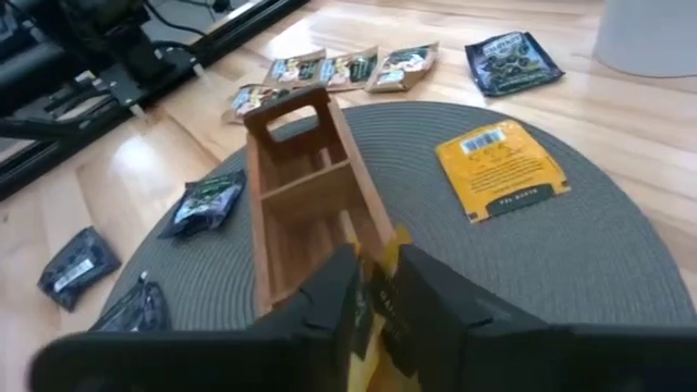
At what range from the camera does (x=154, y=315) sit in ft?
0.803

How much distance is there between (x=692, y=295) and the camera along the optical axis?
166mm

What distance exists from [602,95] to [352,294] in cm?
28.6

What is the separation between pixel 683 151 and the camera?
216 millimetres

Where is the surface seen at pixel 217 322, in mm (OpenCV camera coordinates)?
(-86, 84, 236)

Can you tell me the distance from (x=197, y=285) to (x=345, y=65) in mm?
282

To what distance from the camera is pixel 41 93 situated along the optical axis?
69.5 centimetres

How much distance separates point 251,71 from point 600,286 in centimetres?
46.5

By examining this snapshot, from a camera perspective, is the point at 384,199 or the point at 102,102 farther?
the point at 102,102

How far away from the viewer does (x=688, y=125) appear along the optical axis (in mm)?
227

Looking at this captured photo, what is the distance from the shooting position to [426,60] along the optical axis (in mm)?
364

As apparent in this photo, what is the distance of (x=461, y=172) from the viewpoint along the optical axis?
0.249 m

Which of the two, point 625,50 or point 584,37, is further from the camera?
point 584,37

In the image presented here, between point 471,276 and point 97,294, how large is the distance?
294 millimetres

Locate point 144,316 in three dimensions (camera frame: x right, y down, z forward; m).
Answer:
(-0.139, 0.082, 0.242)

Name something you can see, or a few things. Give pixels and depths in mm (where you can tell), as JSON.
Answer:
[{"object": "long brown wooden tray", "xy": [284, 173], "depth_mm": 296}, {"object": "yellow-orange square tea sachet", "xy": [382, 285]}]

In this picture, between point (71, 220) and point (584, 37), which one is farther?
point (71, 220)

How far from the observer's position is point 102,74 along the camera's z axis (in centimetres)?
60.3
